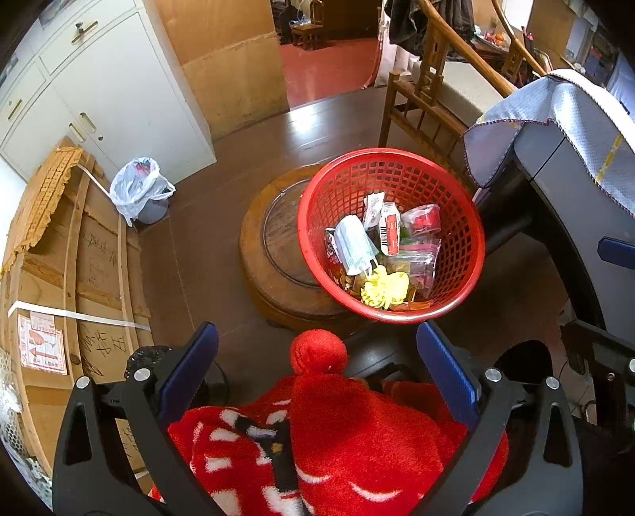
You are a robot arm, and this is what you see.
farther of the spot at pixel column 476, row 74 and the spot at pixel column 265, row 261 ... the spot at pixel column 476, row 74
the spot at pixel column 161, row 126 camera distance ... 673 millimetres
closest between the spot at pixel column 410, row 212 and the spot at pixel column 175, row 114 ... the spot at pixel column 410, row 212
the spot at pixel column 219, row 282 depth estimate ... 752 millimetres
